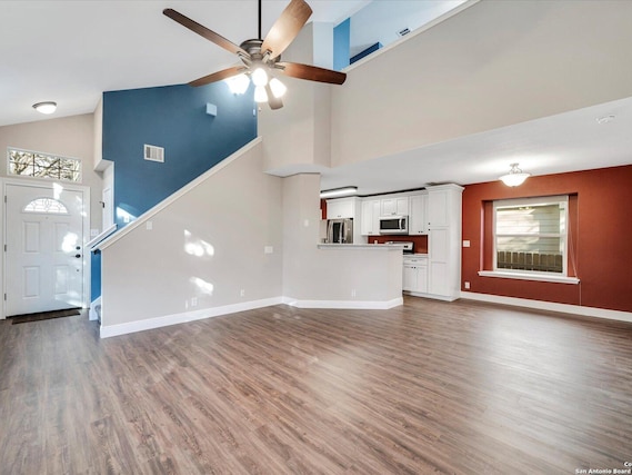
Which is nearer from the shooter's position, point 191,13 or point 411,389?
point 411,389

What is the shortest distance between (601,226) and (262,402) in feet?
19.2

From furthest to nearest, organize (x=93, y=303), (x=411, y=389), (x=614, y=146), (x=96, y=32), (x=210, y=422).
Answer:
(x=93, y=303) > (x=614, y=146) > (x=96, y=32) > (x=411, y=389) > (x=210, y=422)

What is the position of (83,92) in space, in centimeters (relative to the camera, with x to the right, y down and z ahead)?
(-351, -218, 453)

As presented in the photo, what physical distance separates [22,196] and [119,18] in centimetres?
350

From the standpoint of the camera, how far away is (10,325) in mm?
4321

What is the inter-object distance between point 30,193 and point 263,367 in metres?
4.86

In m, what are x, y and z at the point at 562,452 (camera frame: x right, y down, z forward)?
(1.49, 1.30, 1.82)

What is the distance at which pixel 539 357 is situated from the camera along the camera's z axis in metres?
3.29

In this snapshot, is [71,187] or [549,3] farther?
[71,187]

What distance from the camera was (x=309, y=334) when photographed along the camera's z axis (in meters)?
4.01

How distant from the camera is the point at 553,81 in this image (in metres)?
2.85

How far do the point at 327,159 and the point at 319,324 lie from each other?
263cm

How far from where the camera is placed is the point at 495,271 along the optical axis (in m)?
6.24

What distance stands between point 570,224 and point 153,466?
6.78m

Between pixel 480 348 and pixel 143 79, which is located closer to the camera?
pixel 480 348

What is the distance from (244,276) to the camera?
528 centimetres

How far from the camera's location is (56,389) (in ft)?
8.39

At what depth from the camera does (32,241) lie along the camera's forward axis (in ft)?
15.8

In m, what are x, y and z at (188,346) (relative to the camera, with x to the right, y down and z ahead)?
(-1.51, 1.29, 3.55)

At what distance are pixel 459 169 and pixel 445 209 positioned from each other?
134cm

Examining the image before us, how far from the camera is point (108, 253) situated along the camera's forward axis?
12.6 ft

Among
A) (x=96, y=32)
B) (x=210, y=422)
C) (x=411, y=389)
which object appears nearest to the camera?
(x=210, y=422)
